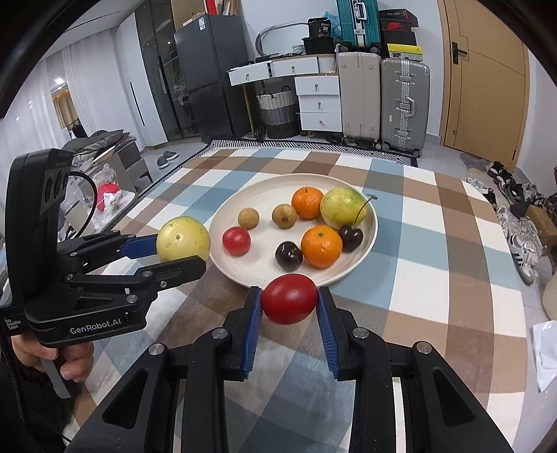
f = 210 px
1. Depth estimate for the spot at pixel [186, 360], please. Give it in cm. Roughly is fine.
About 7cm.
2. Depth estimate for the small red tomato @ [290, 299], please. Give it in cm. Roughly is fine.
About 11cm.
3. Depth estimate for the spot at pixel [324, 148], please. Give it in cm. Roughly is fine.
About 167cm.
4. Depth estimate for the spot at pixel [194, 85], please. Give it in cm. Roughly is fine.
About 176cm.
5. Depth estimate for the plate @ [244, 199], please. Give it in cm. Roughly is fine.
About 32cm.
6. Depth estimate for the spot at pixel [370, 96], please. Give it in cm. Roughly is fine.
About 131cm.
